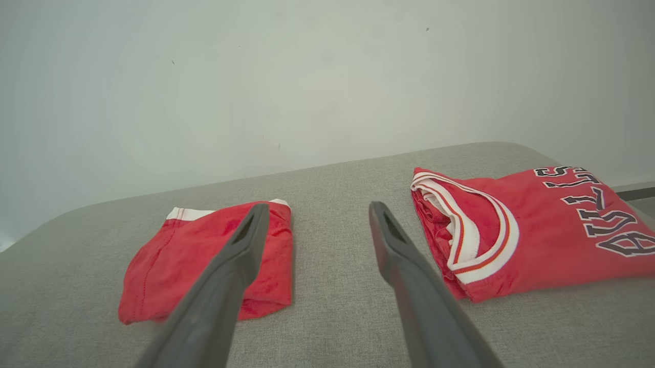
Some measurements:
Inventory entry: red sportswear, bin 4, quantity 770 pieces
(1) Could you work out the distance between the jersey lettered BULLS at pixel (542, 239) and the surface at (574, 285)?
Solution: 4.4cm
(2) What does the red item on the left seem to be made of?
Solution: fabric
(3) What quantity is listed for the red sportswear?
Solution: 770 pieces
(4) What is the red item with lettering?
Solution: a Bulls jersey
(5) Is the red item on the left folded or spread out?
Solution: folded
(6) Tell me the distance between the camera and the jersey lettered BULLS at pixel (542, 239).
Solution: 21.0cm
